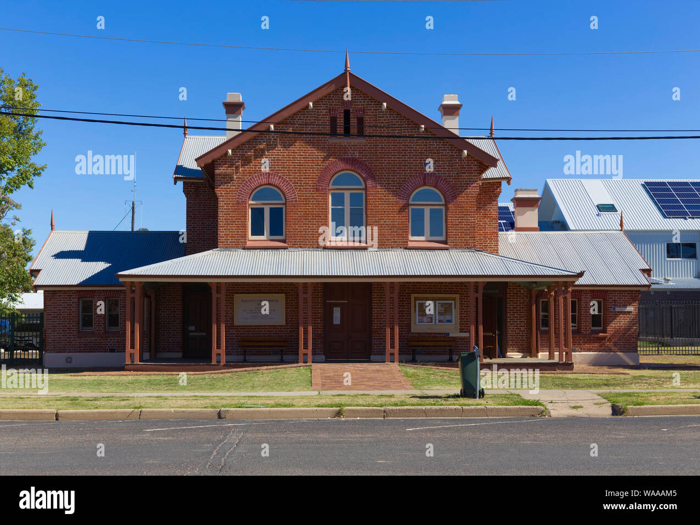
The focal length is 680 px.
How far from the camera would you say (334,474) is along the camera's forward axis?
7.79 m

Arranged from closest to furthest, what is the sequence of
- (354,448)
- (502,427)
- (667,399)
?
(354,448)
(502,427)
(667,399)

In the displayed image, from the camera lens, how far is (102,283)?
2404cm

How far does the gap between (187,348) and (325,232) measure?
672 cm

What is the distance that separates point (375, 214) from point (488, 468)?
15.6 meters

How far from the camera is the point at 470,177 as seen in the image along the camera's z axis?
2315 centimetres

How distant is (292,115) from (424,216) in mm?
5634

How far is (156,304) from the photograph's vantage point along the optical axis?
80.2 feet

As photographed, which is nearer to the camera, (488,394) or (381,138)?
(488,394)

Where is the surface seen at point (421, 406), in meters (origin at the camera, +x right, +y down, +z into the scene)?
(1.41, 2.83, 13.36)

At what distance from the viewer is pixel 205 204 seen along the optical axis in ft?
83.0

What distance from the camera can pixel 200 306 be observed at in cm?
2463

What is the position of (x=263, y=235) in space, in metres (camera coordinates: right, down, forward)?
(-2.97, -0.93, 23.29)

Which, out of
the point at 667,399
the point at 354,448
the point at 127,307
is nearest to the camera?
the point at 354,448

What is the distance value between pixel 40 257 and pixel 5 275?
6103 mm

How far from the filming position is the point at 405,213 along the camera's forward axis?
75.8 feet

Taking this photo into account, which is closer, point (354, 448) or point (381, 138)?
point (354, 448)

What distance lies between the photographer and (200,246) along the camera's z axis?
25.1m

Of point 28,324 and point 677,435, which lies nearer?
point 677,435

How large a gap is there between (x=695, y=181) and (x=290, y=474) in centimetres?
4399

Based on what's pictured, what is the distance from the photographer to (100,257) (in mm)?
25848

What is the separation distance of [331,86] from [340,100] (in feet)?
1.80

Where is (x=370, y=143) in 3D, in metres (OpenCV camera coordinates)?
(0.71, -4.06, 23.13)
